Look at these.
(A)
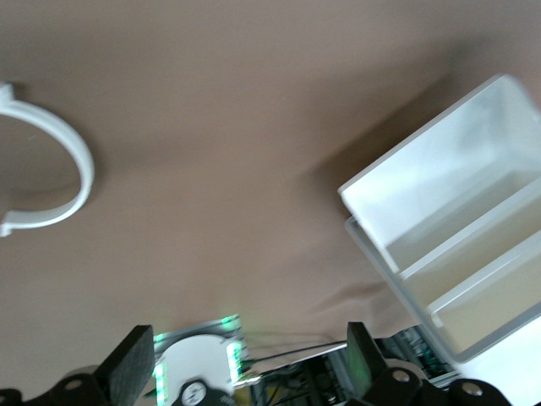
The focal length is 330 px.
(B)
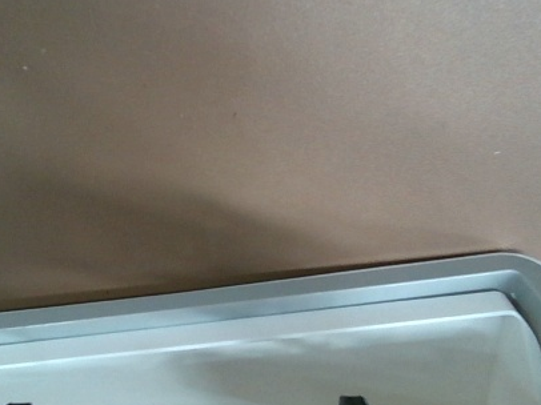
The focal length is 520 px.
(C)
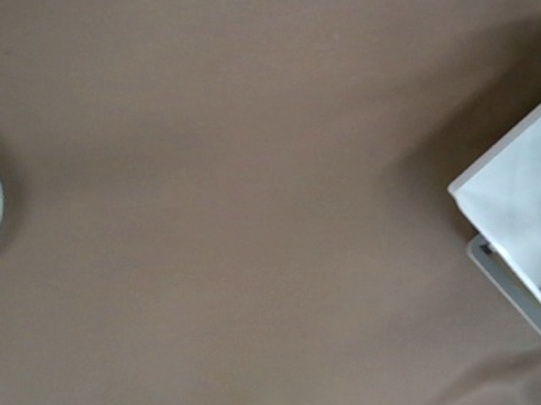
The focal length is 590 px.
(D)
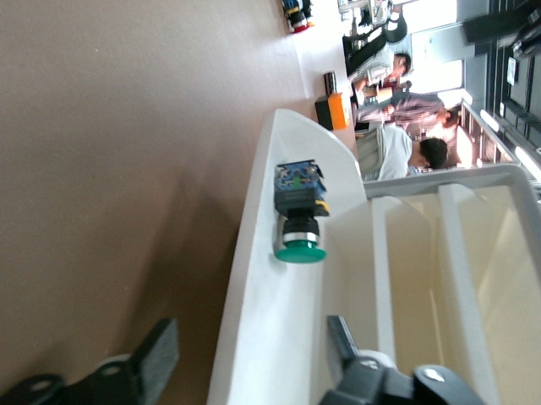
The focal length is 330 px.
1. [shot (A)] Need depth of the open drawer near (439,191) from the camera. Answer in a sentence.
The distance between the camera and the open drawer near (439,191) comes out to 52.2 cm.
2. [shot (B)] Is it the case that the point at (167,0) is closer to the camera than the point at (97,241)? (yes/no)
Yes.
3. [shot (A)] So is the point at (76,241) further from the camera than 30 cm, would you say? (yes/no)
Yes.
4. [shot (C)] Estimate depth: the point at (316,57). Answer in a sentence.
The camera sees the point at (316,57) at a depth of 44.7 cm.
